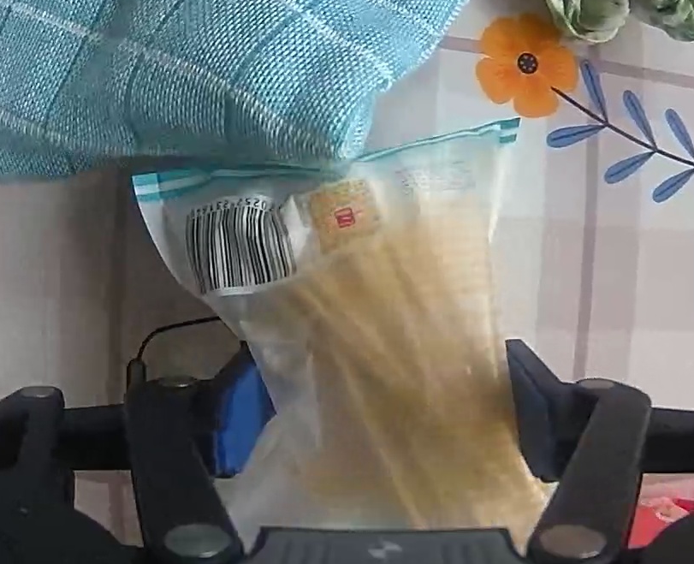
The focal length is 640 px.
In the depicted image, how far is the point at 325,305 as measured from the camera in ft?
0.419

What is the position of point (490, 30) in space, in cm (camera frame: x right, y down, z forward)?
(4.8, -8.3, 19.7)

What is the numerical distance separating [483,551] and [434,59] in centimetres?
17.1

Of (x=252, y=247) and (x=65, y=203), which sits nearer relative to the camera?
(x=252, y=247)

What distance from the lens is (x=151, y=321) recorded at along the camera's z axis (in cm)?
19.8

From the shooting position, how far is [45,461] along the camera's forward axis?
74 mm

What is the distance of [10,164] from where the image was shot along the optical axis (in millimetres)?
190

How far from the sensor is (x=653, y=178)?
0.663 feet

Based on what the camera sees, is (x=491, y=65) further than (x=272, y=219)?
Yes

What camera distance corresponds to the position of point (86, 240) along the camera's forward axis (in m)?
0.195

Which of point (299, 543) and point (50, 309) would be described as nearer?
point (299, 543)

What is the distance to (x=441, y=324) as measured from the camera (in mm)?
124

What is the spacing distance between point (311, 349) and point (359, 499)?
0.110 ft

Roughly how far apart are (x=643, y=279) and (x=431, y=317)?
0.118m

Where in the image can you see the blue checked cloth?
[179,25]

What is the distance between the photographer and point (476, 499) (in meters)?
0.124

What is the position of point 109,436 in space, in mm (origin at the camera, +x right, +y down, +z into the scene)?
(-35, 23, 87)

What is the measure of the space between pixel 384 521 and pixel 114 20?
16.1cm
